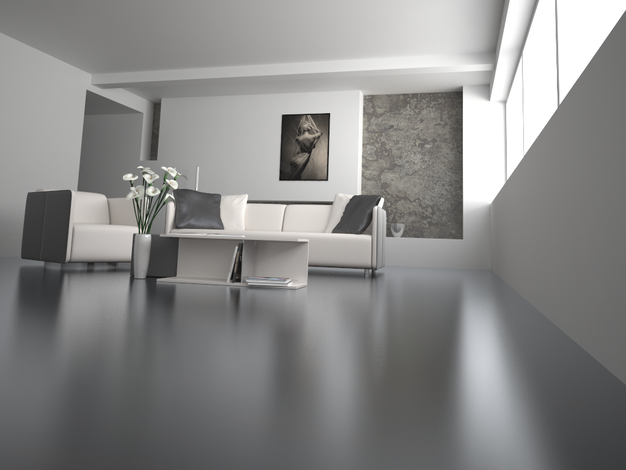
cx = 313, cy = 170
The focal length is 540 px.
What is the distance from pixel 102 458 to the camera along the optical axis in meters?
0.75

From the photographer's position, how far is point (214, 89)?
8096 mm

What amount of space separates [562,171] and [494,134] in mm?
5454

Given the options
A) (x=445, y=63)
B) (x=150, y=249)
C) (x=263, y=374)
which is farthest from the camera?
(x=445, y=63)

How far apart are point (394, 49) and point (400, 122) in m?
1.91

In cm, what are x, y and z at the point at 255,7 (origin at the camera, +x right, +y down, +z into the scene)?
(-55, -156, 516)

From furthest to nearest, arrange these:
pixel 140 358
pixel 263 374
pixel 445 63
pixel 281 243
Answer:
pixel 445 63
pixel 281 243
pixel 140 358
pixel 263 374

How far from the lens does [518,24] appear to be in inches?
188

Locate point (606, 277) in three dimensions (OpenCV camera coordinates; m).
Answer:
(0.78, 0.29, 1.43)

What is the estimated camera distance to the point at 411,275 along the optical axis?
5246 mm

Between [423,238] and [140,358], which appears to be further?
[423,238]

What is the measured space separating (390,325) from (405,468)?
132 cm

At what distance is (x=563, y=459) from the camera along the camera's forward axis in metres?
0.80

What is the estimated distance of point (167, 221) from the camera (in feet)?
18.5

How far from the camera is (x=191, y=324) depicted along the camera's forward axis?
1.91 m

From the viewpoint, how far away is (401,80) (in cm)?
732

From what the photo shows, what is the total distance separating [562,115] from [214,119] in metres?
6.85

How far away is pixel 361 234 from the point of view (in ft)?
17.1

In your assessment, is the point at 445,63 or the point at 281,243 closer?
the point at 281,243

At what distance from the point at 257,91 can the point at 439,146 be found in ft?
9.24

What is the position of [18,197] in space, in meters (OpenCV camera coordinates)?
(-3.44, 0.32, 6.30)

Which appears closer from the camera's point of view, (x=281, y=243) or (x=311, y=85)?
(x=281, y=243)

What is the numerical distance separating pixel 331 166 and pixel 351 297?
484 centimetres
